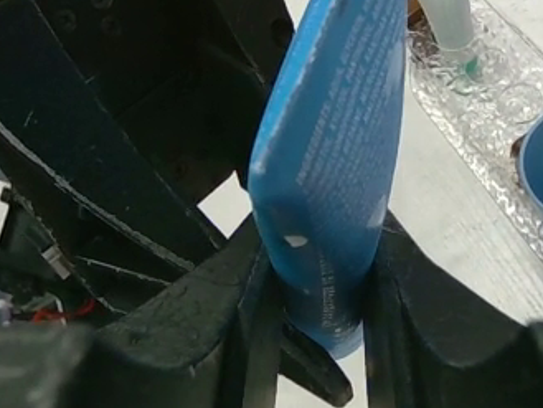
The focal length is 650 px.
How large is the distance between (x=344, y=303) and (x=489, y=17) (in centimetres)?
55.6

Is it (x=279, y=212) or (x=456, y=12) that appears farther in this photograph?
(x=456, y=12)

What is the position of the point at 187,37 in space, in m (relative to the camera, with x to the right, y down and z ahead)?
(-0.023, -0.045, 0.176)

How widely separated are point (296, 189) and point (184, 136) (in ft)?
0.384

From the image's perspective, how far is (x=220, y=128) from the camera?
200 millimetres

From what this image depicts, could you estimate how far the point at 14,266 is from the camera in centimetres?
55.4

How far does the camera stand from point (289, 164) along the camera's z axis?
0.261ft

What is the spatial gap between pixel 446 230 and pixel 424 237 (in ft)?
0.063

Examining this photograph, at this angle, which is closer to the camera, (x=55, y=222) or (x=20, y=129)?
(x=20, y=129)

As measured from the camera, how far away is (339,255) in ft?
0.334

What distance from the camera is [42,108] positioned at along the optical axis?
0.136 meters

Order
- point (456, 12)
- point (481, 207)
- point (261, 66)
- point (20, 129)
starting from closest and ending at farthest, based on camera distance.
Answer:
point (20, 129), point (261, 66), point (456, 12), point (481, 207)

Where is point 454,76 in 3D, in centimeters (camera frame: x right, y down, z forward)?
(17.2, -11.9, 59.1)

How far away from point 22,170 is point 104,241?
3.3 cm

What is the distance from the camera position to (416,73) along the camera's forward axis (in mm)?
611

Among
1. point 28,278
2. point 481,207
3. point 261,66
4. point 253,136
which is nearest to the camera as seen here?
point 261,66

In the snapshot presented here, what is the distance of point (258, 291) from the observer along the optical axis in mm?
104

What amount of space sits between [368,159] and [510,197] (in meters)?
0.476

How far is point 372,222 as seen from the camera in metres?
0.106

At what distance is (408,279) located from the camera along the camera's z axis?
97mm

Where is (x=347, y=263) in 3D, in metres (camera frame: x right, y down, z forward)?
(0.012, 0.009, 0.106)

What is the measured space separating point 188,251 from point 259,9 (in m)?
0.062

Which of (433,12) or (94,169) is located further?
(433,12)
